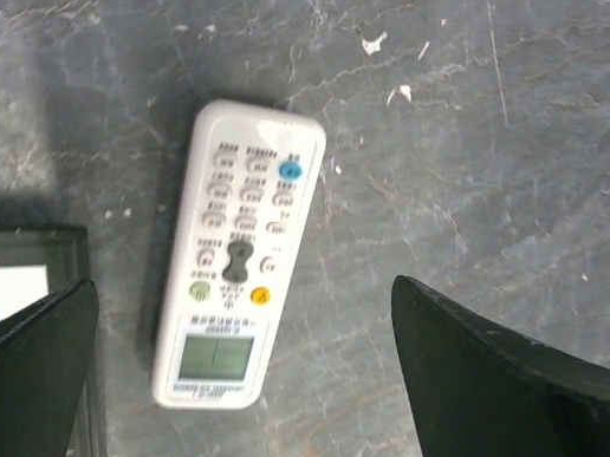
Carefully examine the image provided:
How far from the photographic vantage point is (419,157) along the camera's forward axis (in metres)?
0.23

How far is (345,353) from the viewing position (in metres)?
0.26

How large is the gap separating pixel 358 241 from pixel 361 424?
0.372 feet

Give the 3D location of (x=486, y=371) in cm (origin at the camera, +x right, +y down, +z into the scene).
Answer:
(3.2, 2.5, 9.4)

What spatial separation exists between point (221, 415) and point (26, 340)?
0.17m

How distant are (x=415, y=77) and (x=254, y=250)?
0.10 meters

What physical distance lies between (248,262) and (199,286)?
0.02 meters

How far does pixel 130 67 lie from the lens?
0.18 metres

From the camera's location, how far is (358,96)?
0.695ft

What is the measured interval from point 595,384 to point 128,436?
8.64 inches

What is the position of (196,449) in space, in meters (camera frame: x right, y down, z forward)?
(-0.056, 0.113, 0.256)

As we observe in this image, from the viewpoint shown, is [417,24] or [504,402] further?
[417,24]

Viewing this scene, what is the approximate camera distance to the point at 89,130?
0.18m

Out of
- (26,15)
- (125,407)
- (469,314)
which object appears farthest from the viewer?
(125,407)

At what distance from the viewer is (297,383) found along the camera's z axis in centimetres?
26.1

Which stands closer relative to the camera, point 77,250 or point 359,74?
point 77,250

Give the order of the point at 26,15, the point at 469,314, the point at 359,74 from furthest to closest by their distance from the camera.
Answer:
the point at 359,74 → the point at 26,15 → the point at 469,314

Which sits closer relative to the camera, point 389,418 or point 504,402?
point 504,402

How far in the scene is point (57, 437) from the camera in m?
0.11

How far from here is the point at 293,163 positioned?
0.19m

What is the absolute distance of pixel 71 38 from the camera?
0.17 metres

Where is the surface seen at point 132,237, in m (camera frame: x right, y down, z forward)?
(-0.071, 0.004, 0.203)
